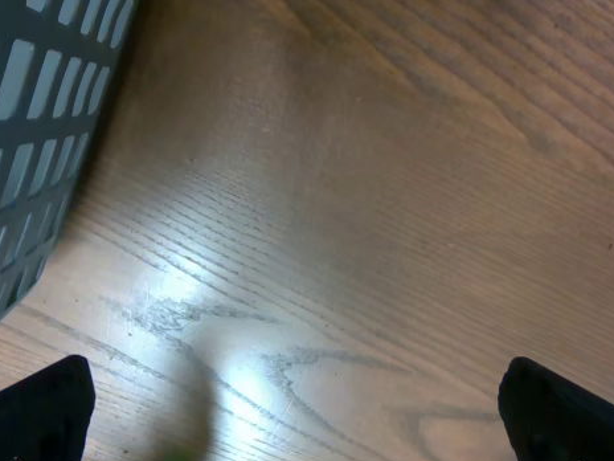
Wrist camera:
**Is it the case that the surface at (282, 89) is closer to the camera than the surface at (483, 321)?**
yes

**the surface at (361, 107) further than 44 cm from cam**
no

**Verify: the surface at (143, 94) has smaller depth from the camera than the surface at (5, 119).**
no

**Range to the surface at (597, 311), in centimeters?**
Somewhere near 32.7 cm.

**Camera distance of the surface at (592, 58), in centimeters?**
It's about 28.4 cm away.

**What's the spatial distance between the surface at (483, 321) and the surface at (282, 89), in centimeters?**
approx 22.1 cm

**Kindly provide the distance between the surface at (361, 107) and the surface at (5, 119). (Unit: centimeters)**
Close to 20.1 cm.

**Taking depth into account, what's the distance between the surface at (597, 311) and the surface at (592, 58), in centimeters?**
~18.1 cm

